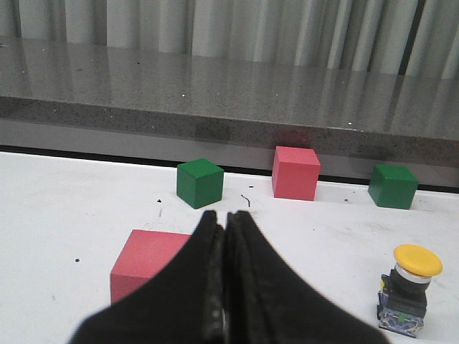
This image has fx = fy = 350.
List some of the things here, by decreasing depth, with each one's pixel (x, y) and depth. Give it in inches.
1. green block: [390, 186]; 20.3 in
2. red block: [295, 170]; 20.0 in
3. green block: [199, 182]; 18.4 in
4. bottle with yellow cap: [401, 307]; 12.3 in
5. red block: [144, 254]; 11.8 in

